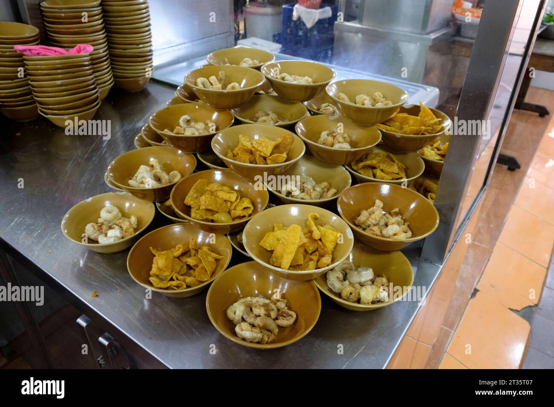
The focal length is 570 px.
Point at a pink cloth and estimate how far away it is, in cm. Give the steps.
Location: (52, 50)
Opposite edges: (14, 49), (93, 49)
Size in the image = 93 − 14 = 79 px
Physical size ≈ 17.9 cm
Distance = focal length × physical size / size in the image = 570 × 17.9 / 79 = 129.2 cm
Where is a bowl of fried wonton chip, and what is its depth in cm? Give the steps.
Location: (298, 240)
Opposite edges: (243, 237), (353, 242)
Size in the image = √((353 − 243)² + (242 − 237)²) = 110 px
Physical size ≈ 17.1 cm
Distance = focal length × physical size / size in the image = 570 × 17.1 / 110 = 88.6 cm
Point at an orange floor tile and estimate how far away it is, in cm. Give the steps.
Location: (489, 335)
Opposite edges: (456, 330), (526, 342)
Size in the image = √((526 − 456)² + (342 − 330)²) = 71 px
Physical size ≈ 20.3 cm
Distance = focal length × physical size / size in the image = 570 × 20.3 / 71 = 163.0 cm
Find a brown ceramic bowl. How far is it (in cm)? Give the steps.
Location: (255, 288)
Opposite edges: (208, 292), (320, 311)
Size in the image = √((320 − 208)² + (311 − 292)²) = 114 px
Physical size ≈ 17.7 cm
Distance = focal length × physical size / size in the image = 570 × 17.7 / 114 = 88.5 cm
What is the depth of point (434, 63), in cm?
145.2
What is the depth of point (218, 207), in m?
0.94
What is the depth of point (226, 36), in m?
1.81
